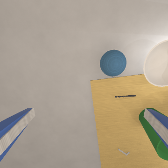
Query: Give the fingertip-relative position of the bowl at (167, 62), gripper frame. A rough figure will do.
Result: Right by 19 centimeters / up by 3 centimeters / forward by 17 centimeters
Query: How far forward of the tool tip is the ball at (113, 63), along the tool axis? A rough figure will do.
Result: 12 centimeters
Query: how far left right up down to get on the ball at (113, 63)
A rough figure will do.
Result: Right by 5 centimeters / up by 4 centimeters
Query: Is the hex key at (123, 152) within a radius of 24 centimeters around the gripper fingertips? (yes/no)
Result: No
